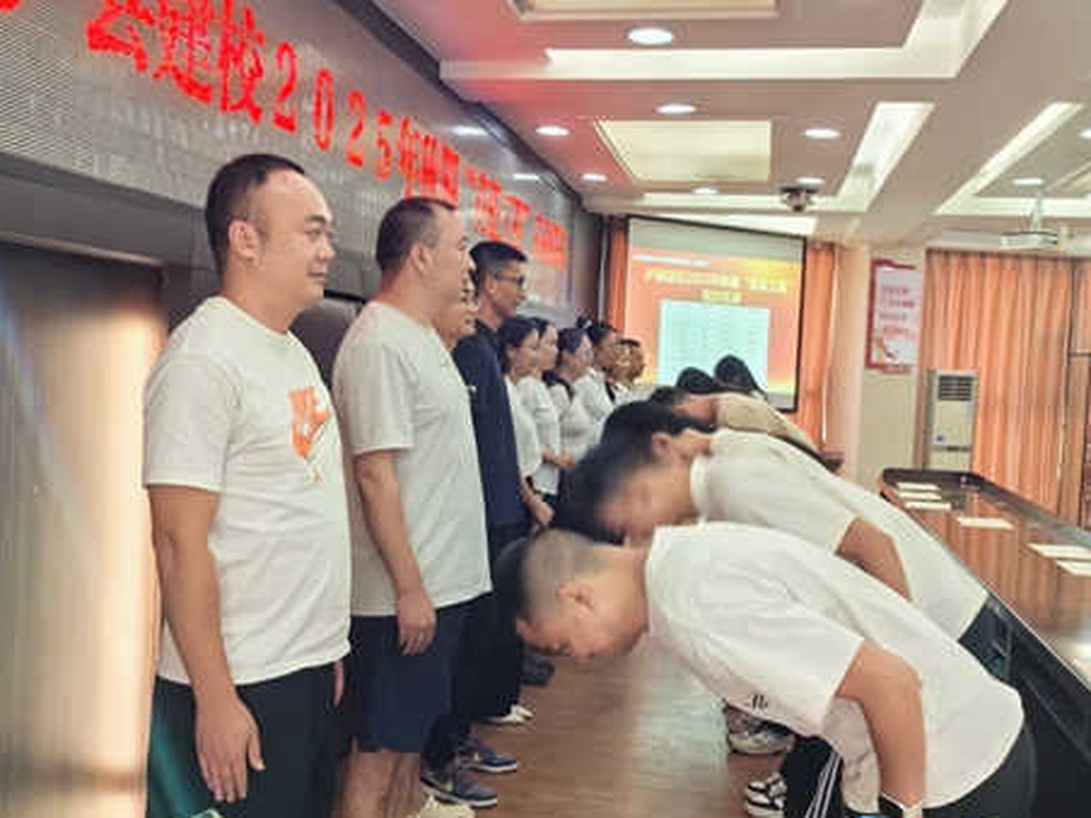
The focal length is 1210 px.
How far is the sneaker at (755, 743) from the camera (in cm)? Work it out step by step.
Edge pixels: (729, 749), (792, 736)
True size across the view: about 24.0 cm
Apparent size = sqrt((792 - 729)^2 + (749 - 736)^2) = 64 px
Depth = focal length * true size / apparent size = 1210 * 24.0 / 64 = 453.8 cm
